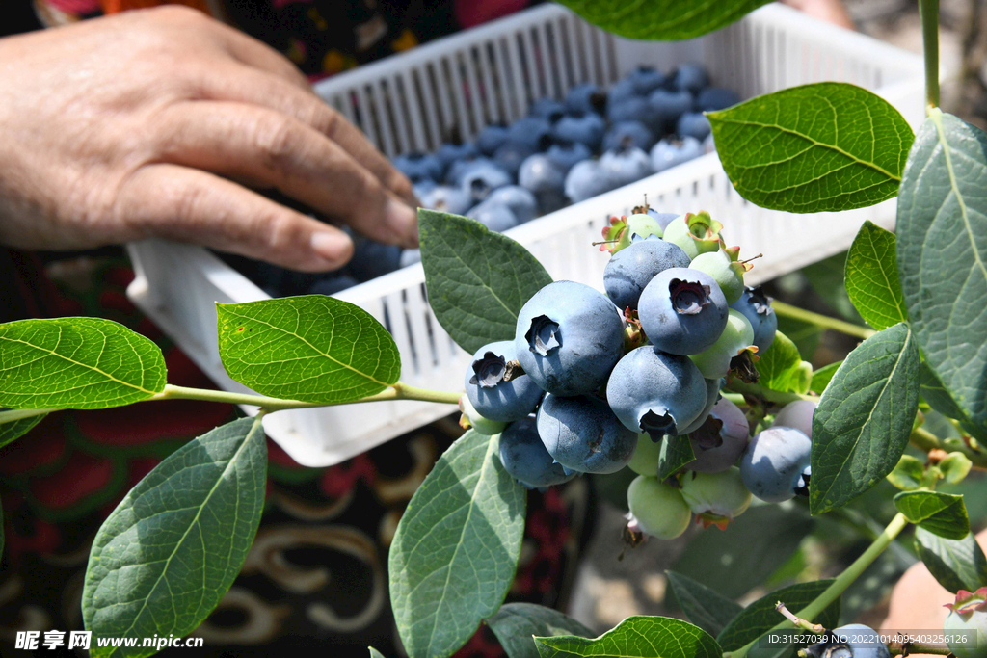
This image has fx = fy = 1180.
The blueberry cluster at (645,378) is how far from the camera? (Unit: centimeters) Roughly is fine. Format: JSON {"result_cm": 17}
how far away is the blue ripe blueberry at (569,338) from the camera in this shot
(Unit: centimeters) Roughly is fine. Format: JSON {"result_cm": 18}
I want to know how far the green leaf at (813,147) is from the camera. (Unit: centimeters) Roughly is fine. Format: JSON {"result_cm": 18}
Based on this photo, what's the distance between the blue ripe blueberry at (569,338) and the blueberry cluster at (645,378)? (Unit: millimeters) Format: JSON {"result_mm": 13}
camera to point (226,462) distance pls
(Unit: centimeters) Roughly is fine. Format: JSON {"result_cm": 21}
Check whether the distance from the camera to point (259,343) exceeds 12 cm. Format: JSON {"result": true}
